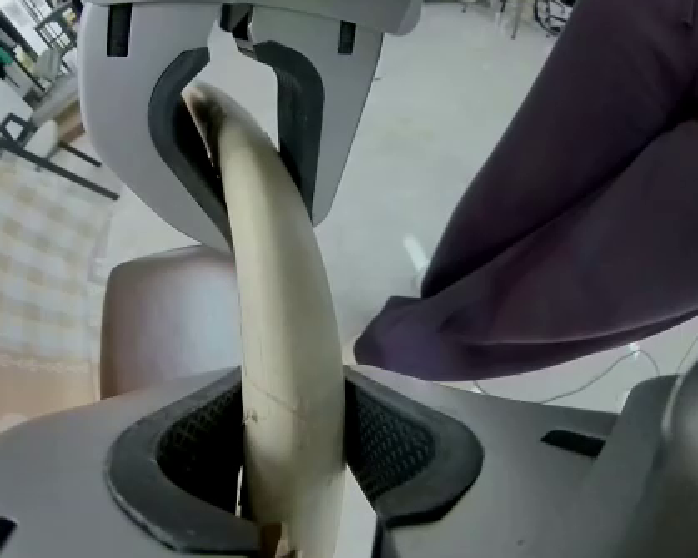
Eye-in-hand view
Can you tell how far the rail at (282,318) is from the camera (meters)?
0.085 m
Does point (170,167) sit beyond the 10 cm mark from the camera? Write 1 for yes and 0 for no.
0
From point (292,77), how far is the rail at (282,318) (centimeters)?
8.8 cm
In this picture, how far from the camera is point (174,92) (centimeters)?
5.1 cm
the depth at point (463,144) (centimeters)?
95.1 cm
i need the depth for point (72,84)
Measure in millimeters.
1071 mm
